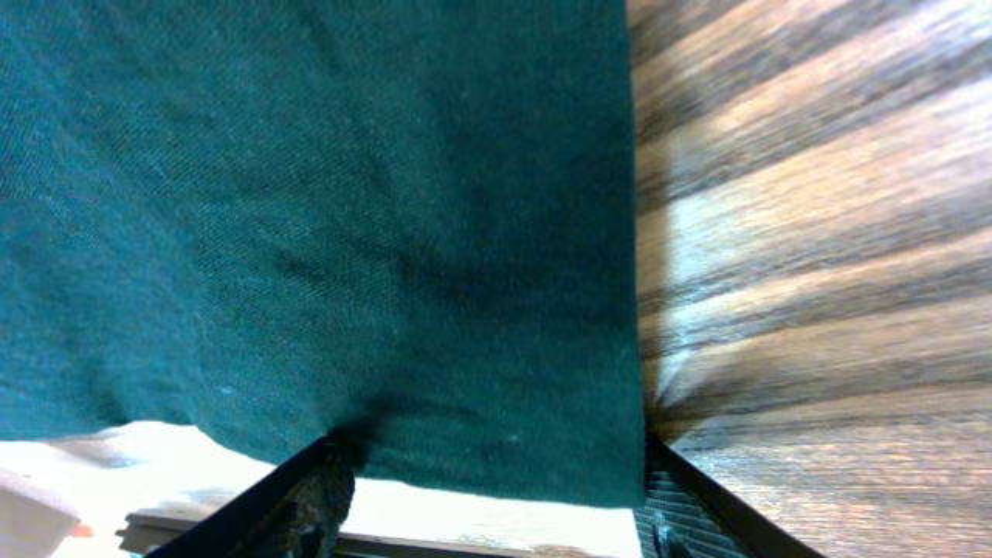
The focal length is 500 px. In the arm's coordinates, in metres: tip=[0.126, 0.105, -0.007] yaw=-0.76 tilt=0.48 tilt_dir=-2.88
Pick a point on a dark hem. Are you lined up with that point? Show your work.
Dark hem: at (464, 450)
Spot straight below the gripper: (494, 446)
Gap right in the image ≈ -0.007 m
Gap up in the image ≈ -0.005 m
Image right, in the arm's axes = (cos(yaw), sin(yaw)) = (cos(-0.76), sin(-0.76)) = (0.725, -0.689)
Image up, in the arm's axes = (-sin(yaw), cos(yaw)) = (0.689, 0.725)
Move = gap right × image right + gap up × image up = -0.007 × (0.725, -0.689) + (-0.005) × (0.689, 0.725) = (-0.009, 0.001) m
New position = tip + move = (0.126, 0.105) + (-0.009, 0.001) = (0.117, 0.106) m
Distance to move = √((-0.009)² + 0.001²) = 0.009 m
Lined up (within 0.02 m)? 0.009 < 0.02, so yes
